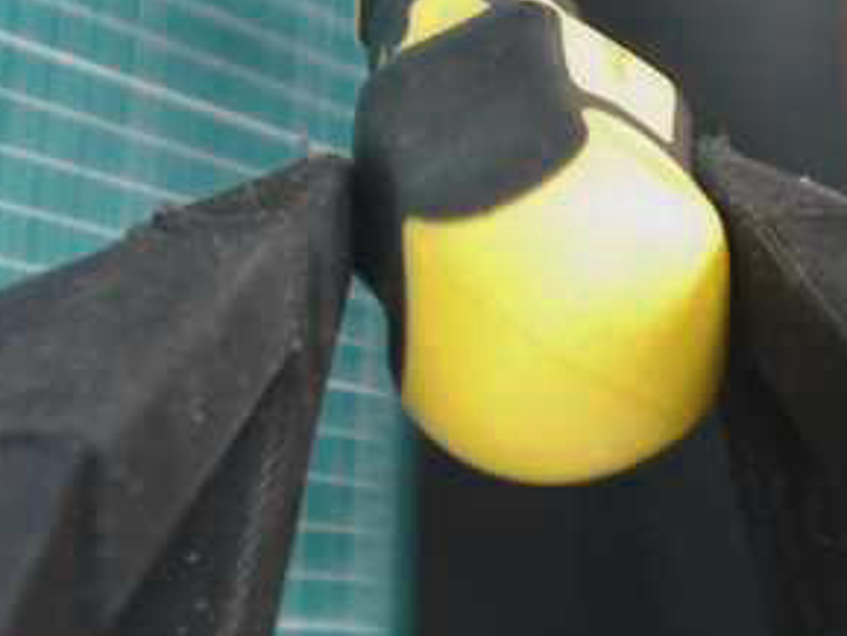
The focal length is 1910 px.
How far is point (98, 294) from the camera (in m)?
0.11
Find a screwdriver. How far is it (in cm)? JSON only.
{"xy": [543, 256], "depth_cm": 12.9}
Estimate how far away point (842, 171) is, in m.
0.63
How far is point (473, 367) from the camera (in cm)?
13.2
